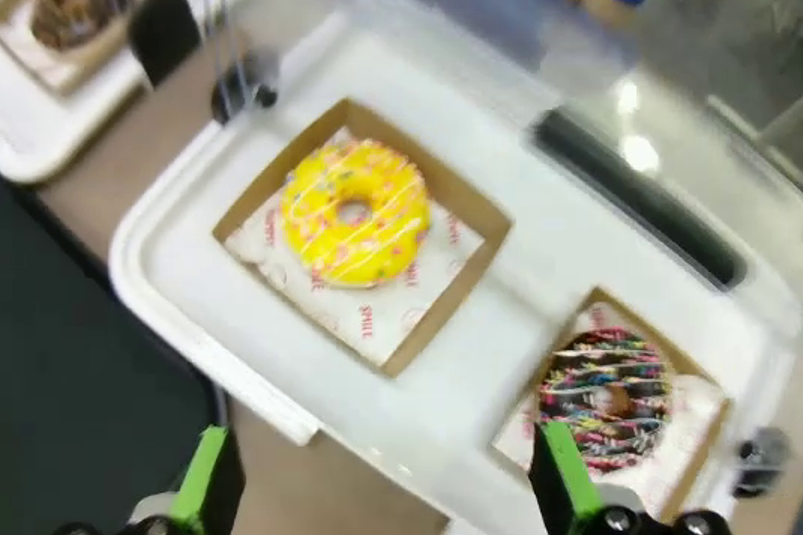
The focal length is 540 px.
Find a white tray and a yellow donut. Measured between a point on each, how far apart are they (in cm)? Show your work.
White tray: at (422, 426), depth ≈ 33.2 cm
Yellow donut: at (365, 253), depth ≈ 31.9 cm
Gap in the image plane ≈ 11.3 cm
Depth gap = 33.2 − 31.9 = 1.3 cm
Total distance = √(gap in the image plane² + depth gap²) = √(11.3² + 1.3²) = 11.4 cm
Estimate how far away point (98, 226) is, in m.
0.337
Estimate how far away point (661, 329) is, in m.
0.372
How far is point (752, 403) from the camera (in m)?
0.354
